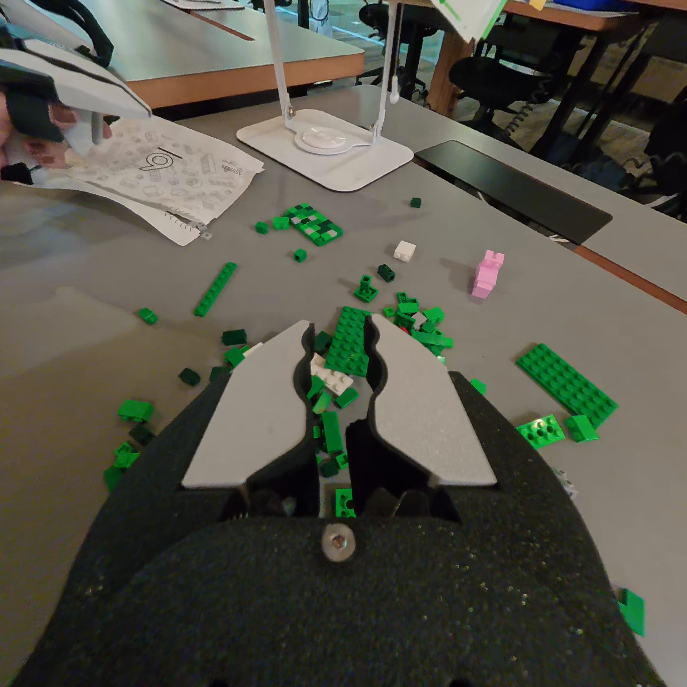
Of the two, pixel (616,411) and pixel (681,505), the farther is pixel (616,411).
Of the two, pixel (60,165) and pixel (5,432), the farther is pixel (60,165).
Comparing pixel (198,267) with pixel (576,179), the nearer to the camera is pixel (198,267).
